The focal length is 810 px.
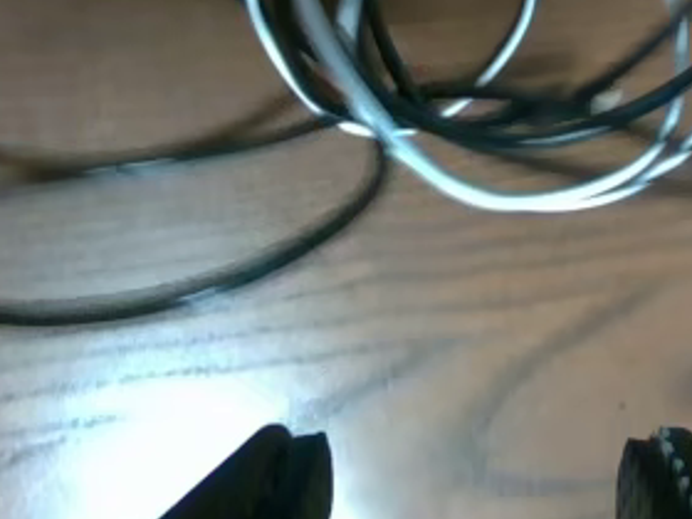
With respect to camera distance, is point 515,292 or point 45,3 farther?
point 515,292

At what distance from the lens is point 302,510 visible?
0.101 meters

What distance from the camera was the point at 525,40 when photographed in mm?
251

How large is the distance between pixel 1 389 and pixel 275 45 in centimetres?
12.0

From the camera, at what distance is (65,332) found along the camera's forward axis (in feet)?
0.780

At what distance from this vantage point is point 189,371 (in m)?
0.248

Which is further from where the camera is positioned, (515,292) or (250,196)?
(515,292)

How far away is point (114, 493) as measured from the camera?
0.251 meters

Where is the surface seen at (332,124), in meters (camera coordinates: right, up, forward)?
(-0.003, 0.041, 0.243)

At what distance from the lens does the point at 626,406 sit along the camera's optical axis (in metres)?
0.290

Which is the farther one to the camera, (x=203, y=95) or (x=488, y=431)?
(x=488, y=431)

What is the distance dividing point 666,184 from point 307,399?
145mm

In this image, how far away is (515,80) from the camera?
0.831 feet

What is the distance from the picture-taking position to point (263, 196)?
24.2 cm

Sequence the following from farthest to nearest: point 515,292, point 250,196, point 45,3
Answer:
point 515,292 > point 250,196 > point 45,3

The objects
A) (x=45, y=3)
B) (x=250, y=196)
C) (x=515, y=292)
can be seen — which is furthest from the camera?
(x=515, y=292)

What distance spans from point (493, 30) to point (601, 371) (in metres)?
0.128

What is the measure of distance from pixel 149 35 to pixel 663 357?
208mm

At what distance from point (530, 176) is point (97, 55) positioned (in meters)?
0.135

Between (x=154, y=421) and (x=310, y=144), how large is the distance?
0.302 ft

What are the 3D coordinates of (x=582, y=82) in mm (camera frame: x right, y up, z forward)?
(79, 60, 259)

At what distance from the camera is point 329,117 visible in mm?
242

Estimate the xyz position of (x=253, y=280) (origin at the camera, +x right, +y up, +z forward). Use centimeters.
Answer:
(-2.6, -0.6, 24.7)
